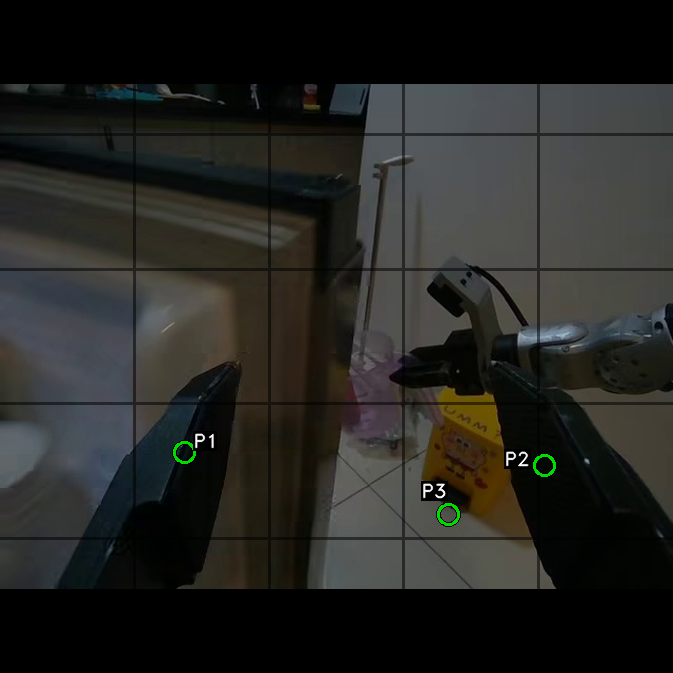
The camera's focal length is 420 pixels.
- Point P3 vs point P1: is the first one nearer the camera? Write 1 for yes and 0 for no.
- 0
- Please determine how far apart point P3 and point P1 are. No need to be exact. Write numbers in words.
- ninety-five centimetres
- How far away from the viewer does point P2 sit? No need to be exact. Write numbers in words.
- eight centimetres
